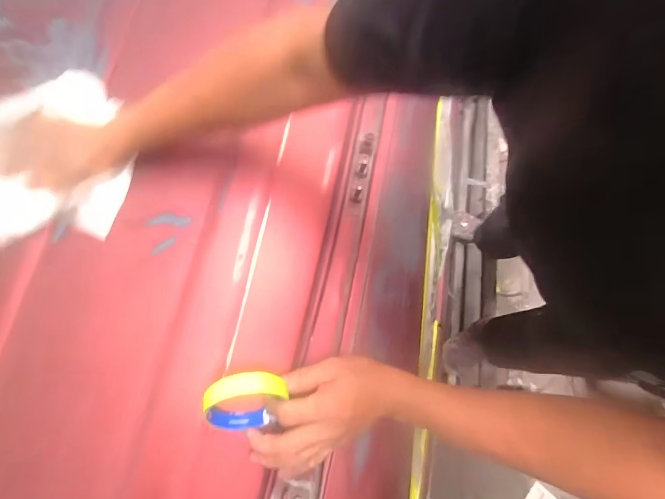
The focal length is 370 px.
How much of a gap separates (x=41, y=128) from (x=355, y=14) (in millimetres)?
373

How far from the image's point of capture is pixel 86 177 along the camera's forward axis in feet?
1.310

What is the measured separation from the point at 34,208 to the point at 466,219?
51.71 inches

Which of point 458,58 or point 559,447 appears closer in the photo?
point 458,58

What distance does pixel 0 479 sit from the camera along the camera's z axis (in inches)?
13.37

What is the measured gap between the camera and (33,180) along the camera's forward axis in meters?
0.401

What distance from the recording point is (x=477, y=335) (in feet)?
3.979

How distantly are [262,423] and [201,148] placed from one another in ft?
1.071

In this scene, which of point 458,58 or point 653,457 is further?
point 653,457

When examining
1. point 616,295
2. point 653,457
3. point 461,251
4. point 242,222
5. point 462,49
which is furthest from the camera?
point 461,251

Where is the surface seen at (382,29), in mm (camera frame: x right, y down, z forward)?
(34, -153, 264)

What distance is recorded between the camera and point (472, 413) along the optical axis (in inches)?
14.47

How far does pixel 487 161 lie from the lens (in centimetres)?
150.6

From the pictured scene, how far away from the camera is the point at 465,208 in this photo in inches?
61.45

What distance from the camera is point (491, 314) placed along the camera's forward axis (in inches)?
51.84

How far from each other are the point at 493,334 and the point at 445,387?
83.2cm

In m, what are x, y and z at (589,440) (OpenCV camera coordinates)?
(0.207, 0.156, 0.324)

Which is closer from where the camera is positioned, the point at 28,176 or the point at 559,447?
the point at 559,447

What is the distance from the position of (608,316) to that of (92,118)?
782 mm

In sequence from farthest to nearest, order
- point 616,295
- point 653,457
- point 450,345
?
point 450,345
point 616,295
point 653,457

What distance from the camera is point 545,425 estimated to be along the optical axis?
0.341 m

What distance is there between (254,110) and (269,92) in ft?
0.091

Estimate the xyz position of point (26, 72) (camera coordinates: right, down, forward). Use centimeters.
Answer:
(-42.2, -24.3, 48.0)
